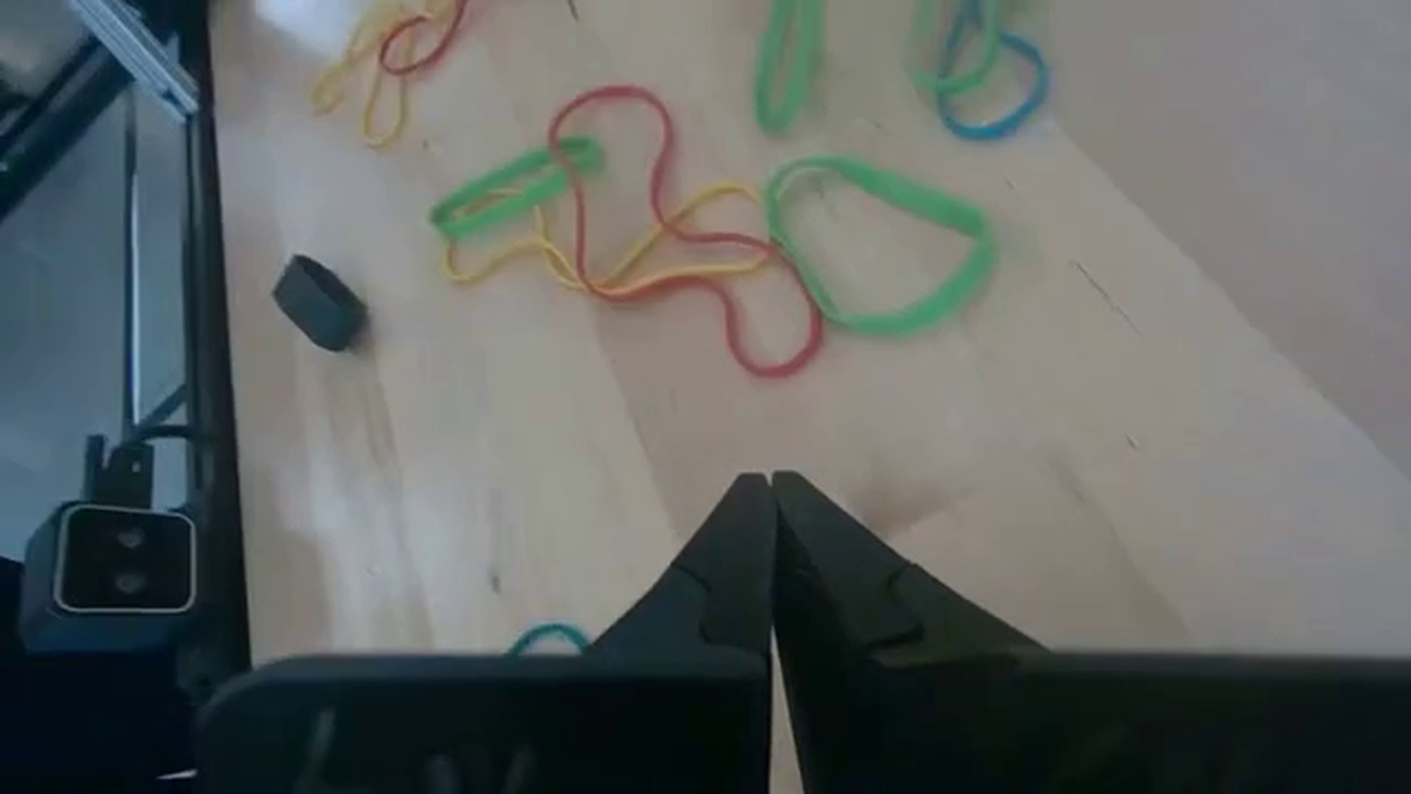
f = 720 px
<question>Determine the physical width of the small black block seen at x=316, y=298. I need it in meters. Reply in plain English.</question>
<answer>The physical width of the small black block seen at x=316, y=298 comes out to 0.025 meters.</answer>
